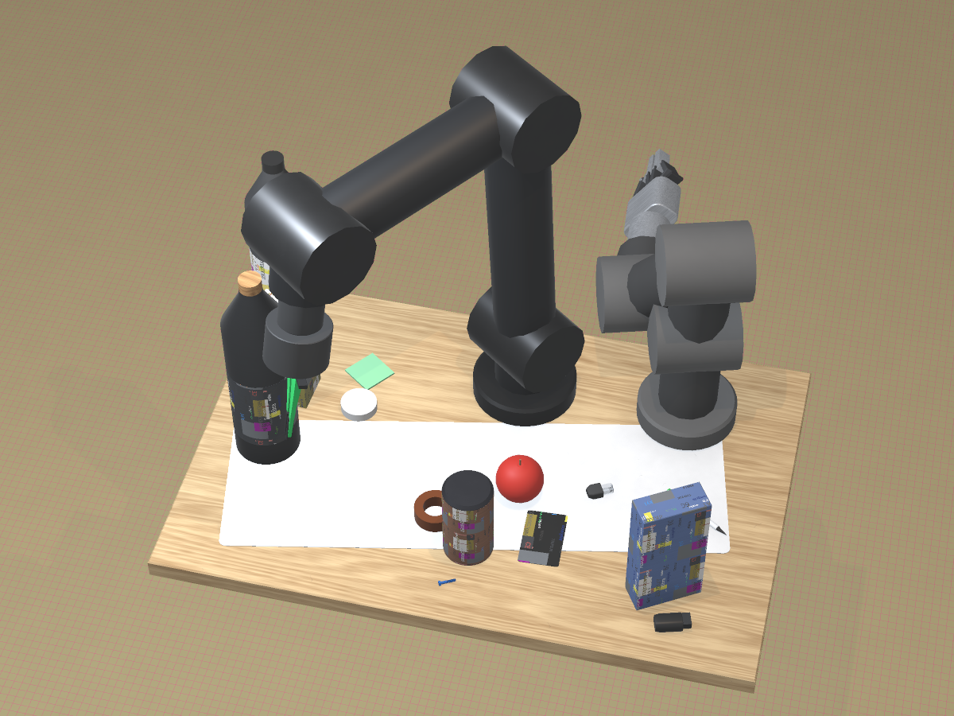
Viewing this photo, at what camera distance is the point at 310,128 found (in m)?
4.485

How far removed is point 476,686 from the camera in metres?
3.536

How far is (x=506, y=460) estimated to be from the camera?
280.2 cm

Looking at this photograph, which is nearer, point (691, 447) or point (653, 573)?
point (653, 573)

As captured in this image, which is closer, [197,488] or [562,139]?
[562,139]

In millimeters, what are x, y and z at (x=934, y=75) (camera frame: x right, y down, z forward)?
(990, -612, 4596)

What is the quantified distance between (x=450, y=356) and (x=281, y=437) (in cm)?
29.9

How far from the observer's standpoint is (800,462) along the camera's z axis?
3.860m

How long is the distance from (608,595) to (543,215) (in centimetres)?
49.3

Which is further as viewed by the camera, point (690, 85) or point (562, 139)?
point (690, 85)

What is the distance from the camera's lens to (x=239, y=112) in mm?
4520

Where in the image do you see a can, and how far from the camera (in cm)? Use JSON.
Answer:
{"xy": [467, 517], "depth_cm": 266.9}

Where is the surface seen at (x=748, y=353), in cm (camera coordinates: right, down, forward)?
(51.7, -0.8, 404.3)

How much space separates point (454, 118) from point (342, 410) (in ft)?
1.868

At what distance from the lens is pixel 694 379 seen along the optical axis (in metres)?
2.811

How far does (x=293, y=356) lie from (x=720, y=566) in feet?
2.093

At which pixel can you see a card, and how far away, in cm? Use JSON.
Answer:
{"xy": [542, 538], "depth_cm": 277.7}

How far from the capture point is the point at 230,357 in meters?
2.726

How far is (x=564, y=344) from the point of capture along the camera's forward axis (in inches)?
111.72
